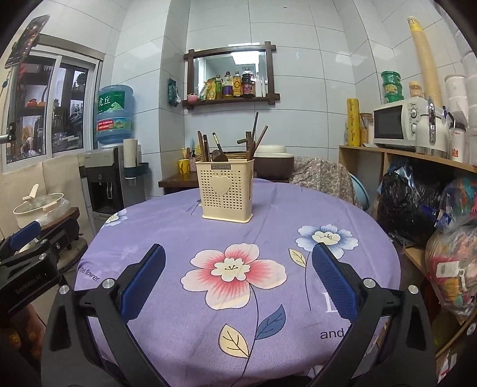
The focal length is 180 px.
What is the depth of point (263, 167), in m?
0.963
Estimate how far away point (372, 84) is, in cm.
87.6
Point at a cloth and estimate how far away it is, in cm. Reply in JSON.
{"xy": [237, 301], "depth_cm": 21.4}
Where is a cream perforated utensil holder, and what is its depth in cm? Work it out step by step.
Position in the image: (224, 183)
Edges: (224, 162), (224, 220)
Span in the image = 220 - 162 = 58 px
Real span ~ 15.1 cm
Distance from the camera = focal length * real span / span in the image = 180 * 15.1 / 58 = 46.9 cm
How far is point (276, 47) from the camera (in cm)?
115.1
